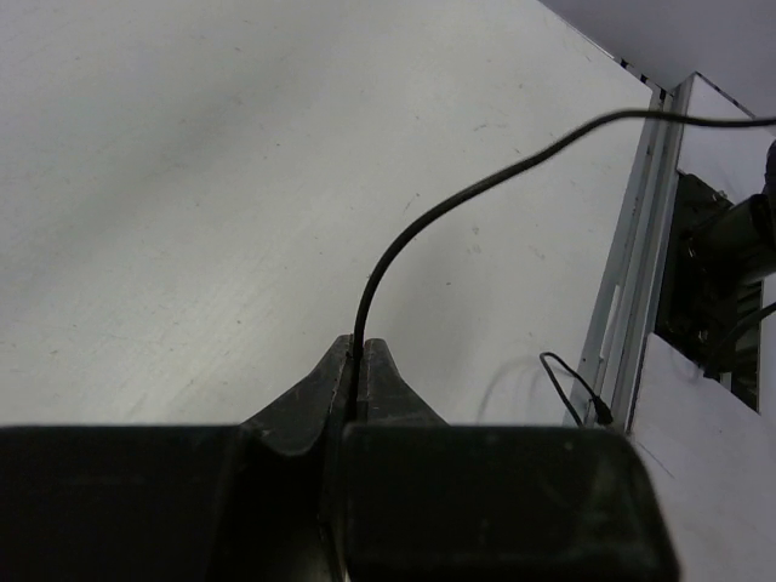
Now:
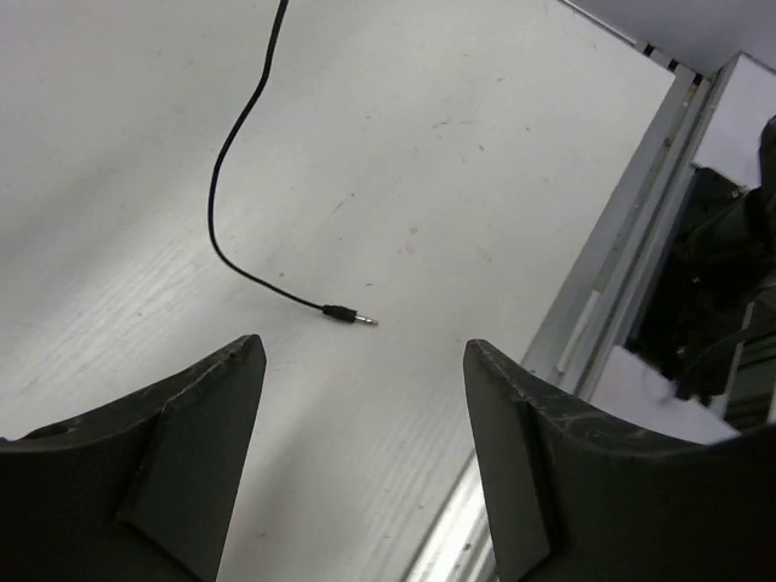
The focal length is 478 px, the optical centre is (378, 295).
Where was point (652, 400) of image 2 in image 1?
[684, 380]
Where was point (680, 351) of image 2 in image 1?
[702, 335]
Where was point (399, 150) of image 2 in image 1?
[450, 151]
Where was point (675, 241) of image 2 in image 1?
[680, 239]
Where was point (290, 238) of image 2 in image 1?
[370, 238]
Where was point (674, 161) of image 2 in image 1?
[658, 168]
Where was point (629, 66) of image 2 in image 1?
[616, 78]
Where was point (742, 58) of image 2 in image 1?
[697, 78]
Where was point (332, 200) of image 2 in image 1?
[401, 200]
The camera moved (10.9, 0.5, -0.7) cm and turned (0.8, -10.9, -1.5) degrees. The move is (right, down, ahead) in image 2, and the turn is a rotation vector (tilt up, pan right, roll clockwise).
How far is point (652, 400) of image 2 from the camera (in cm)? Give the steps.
Match in image 1: (684, 380)
Lens distortion: small
With the camera's turn undone = (684, 380) rotated by (-0.8, 10.9, 1.5) degrees = (830, 412)
Shift in x = 830 - 652 = 178 px
Pixels from centre = 830 - 378 = 452 px
Depth = (focal length · move right - pixels from centre · move ahead) / shift = (478 · 10.9 - 452 · (-0.7)) / 178 = (5210.2 - (-316.4)) / 178 = 5526.6 / 178 = 31.0 cm
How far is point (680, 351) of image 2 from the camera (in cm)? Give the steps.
Match in image 1: (702, 335)
Lens distortion: small
With the camera's turn undone = (702, 335) rotated by (-0.8, 10.9, 1.5) degrees = (856, 360)
Shift in x = 856 - 680 = 176 px
Pixels from centre = 856 - 378 = 478 px
Depth = (focal length · move right - pixels from centre · move ahead) / shift = (478 · 10.9 - 478 · (-0.7)) / 176 = (5210.2 - (-334.6)) / 176 = 5544.8 / 176 = 31.5 cm
